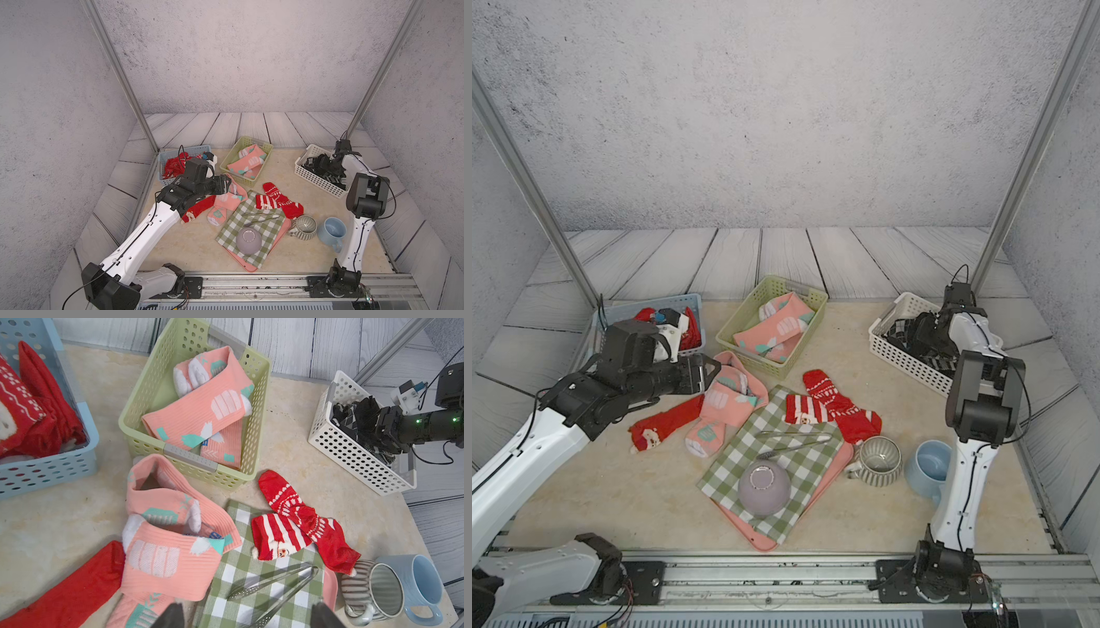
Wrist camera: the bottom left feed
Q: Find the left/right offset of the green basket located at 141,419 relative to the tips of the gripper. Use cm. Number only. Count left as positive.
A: 16.6
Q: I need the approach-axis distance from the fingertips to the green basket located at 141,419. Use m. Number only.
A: 0.300
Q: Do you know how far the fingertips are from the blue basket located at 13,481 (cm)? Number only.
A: 31.1
